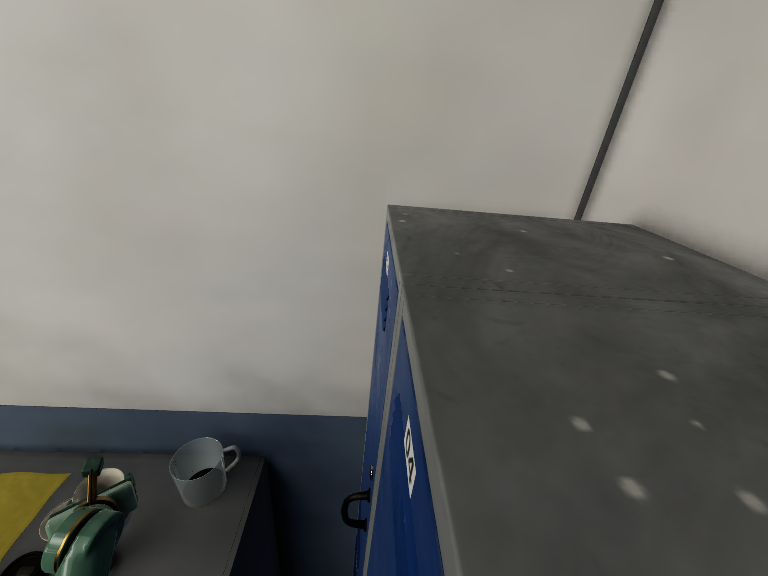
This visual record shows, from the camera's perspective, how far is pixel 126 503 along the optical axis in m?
0.574

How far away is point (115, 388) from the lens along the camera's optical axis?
0.925 meters

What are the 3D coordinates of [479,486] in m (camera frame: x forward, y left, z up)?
(0.135, -0.040, -0.082)

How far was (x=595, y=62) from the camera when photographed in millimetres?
601

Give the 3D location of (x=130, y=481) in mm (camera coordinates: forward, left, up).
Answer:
(598, 466, -356)

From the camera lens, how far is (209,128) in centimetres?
62.9

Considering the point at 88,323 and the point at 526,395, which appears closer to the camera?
the point at 526,395

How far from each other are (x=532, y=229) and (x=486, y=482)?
441 millimetres

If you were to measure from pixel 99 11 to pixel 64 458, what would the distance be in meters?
1.220

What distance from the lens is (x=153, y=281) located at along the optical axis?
0.775 metres

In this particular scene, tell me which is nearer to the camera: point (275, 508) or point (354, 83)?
point (354, 83)

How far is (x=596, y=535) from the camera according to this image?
122 mm

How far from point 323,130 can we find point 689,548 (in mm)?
696

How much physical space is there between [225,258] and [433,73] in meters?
0.584

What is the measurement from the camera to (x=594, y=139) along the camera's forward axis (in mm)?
663

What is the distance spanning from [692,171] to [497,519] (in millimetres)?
621

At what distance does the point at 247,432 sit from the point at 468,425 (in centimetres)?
105.9

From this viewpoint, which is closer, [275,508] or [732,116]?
[732,116]

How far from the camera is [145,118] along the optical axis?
24.28 inches

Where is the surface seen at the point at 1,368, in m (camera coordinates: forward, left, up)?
(0.878, 1.031, -0.217)

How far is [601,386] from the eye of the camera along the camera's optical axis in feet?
0.645

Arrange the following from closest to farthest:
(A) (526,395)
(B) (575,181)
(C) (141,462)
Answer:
(A) (526,395)
(B) (575,181)
(C) (141,462)

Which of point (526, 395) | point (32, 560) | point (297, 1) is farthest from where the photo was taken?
point (32, 560)
